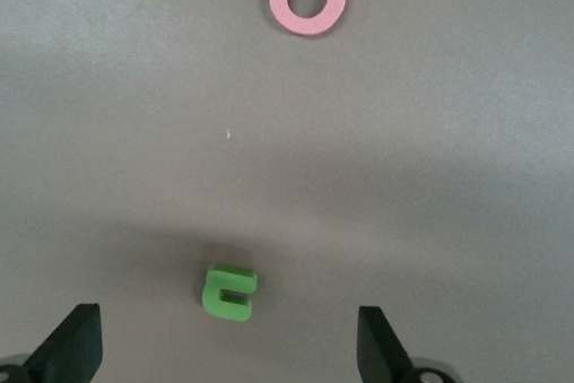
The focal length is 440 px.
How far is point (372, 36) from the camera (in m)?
0.20
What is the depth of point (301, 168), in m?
0.21
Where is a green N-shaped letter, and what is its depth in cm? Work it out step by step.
Position in the image: (224, 279)
Opposite edges: (224, 317), (234, 267)
Size in pixels = √((234 - 224)² + (317 - 267)²) = 51 px
Actual size ≈ 2.5 cm
Depth = focal length × actual size / size in pixels = 440 × 2.5 / 51 = 21.6 cm
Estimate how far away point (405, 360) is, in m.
0.12
